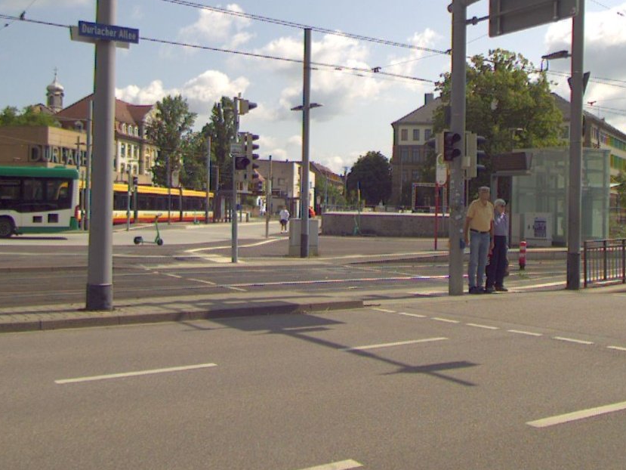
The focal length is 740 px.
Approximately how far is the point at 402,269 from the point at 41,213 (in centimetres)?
2093

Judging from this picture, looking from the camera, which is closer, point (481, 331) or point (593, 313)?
point (481, 331)

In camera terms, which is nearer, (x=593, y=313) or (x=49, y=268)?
(x=593, y=313)

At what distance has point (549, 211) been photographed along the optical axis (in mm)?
32722

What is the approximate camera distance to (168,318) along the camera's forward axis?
986 centimetres

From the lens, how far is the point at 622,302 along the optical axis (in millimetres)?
12099

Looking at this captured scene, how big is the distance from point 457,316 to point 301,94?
15494 millimetres

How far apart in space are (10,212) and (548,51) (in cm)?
2630

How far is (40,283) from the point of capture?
14197mm

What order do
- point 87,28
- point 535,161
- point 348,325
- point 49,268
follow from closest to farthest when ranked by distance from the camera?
point 348,325, point 87,28, point 49,268, point 535,161

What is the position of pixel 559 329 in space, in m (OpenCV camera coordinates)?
(2.93, 1.06, 9.01)

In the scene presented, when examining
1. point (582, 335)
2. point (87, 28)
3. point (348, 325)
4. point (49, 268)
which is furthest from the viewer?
point (49, 268)

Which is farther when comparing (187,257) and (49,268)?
(187,257)

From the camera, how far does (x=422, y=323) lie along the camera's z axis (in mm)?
9448

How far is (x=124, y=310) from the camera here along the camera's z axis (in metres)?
9.76

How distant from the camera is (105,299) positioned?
34.6ft

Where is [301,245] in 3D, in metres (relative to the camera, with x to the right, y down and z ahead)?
(-0.40, 0.31, 24.63)

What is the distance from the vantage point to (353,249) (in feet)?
81.7

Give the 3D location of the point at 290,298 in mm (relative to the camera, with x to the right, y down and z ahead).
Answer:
(-351, 917, 11219)

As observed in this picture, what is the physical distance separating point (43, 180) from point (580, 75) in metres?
27.7

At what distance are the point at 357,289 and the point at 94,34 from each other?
6379 mm

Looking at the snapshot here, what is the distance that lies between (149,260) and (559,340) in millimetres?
13452

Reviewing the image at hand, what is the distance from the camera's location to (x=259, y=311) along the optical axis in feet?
34.3
